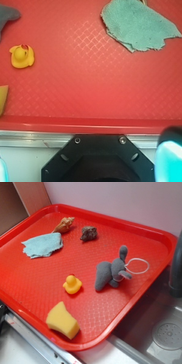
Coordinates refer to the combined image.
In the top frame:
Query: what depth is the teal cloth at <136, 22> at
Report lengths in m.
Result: In camera coordinates, the teal cloth at <136, 22> has a depth of 0.283 m.
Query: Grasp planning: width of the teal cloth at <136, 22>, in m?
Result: A grasp on the teal cloth at <136, 22> requires a jaw opening of about 0.066 m.
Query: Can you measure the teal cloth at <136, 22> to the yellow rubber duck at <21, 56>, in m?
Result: The Euclidean distance from the teal cloth at <136, 22> to the yellow rubber duck at <21, 56> measures 0.166 m.
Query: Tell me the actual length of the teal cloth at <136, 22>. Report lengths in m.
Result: The longest visible dimension of the teal cloth at <136, 22> is 0.101 m.
